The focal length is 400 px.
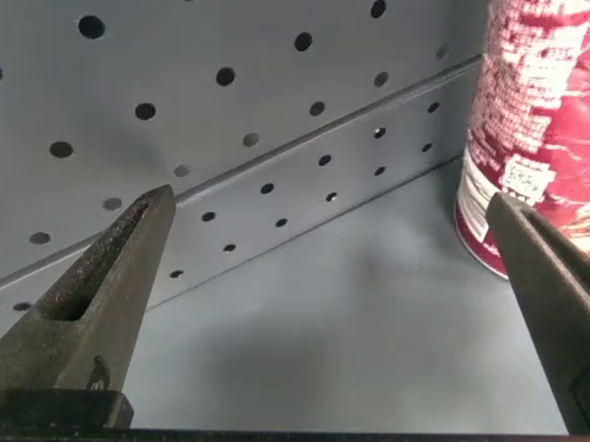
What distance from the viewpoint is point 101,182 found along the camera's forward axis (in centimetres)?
12.1

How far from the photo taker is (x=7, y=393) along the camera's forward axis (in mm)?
64

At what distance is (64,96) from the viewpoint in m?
0.099

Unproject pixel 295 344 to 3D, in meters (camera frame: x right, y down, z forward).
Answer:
(0.000, 0.049, 0.157)

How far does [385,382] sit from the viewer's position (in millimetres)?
145

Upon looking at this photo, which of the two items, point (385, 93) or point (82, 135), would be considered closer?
point (82, 135)

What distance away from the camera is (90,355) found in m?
0.077

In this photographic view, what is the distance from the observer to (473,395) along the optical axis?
5.44 inches

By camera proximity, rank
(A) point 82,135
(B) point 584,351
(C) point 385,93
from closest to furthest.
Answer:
(B) point 584,351, (A) point 82,135, (C) point 385,93

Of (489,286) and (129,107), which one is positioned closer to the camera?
(129,107)

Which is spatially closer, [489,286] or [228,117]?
[228,117]

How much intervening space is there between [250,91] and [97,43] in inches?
1.67

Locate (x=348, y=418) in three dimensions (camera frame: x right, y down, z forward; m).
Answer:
(0.019, 0.069, 0.140)

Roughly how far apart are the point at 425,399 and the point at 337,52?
12.0 centimetres

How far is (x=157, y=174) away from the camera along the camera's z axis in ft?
0.421

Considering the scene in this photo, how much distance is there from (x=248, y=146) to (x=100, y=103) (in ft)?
0.156

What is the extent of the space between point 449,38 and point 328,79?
0.155 feet

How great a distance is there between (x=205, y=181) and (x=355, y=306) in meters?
0.077

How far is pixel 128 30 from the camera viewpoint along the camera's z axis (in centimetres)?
9.5

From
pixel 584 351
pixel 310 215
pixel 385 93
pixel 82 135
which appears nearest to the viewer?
pixel 584 351

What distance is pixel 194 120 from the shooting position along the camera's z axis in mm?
120

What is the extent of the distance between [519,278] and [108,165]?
0.120 meters

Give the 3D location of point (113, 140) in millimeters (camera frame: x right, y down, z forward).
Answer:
(-51, -23, 113)
